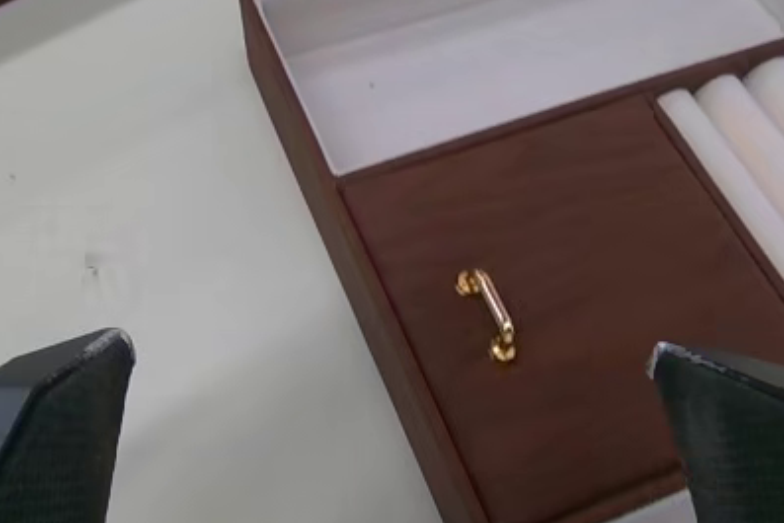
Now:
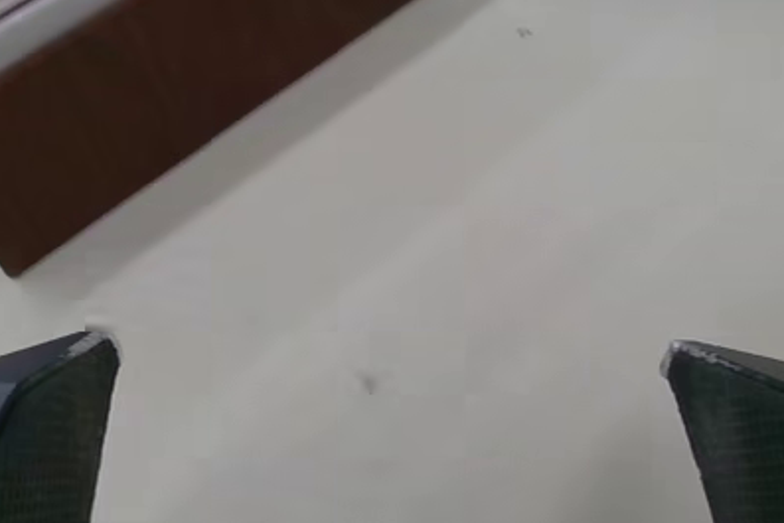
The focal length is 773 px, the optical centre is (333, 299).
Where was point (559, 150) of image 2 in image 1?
[324, 76]
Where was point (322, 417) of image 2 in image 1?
[52, 281]
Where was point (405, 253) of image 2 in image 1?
[163, 146]
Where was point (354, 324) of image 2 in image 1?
[101, 203]
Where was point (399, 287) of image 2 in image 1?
[149, 176]
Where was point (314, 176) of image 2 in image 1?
[103, 55]
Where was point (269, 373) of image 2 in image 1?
[16, 235]
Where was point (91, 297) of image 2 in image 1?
out of view
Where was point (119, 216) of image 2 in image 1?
out of view
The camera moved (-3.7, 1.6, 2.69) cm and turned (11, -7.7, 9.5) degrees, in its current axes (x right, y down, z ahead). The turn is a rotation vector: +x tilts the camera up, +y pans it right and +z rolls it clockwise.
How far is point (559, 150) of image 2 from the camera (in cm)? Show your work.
In image 1: (324, 76)
Lens distortion: small
With the camera's turn undone = (324, 76) rotated by (-11, 7.7, -9.5) degrees = (403, 225)
Disparity in x = 403 − 559 = -156 px
Pixels from centre = 403 − 333 = 70 px
Depth = (focal length × move right − pixels from centre × move ahead) / disparity = (773 × (-3.7) − 70 × 2.69) / (-156) = (-2860.1 − 188.3) / (-156) = -3048.4 / (-156) = 19.5 cm
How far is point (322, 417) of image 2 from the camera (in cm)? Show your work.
In image 1: (52, 281)
Lens distortion: small
With the camera's turn undone = (52, 281) rotated by (-11, 7.7, -9.5) degrees = (173, 466)
Disparity in x = 173 − 322 = -149 px
Pixels from centre = 173 − 333 = -160 px
Depth = (focal length × move right − pixels from centre × move ahead) / disparity = (773 × (-3.7) − (-160) × 2.69) / (-149) = (-2860.1 − (-430.4)) / (-149) = -2429.7 / (-149) = 16.3 cm
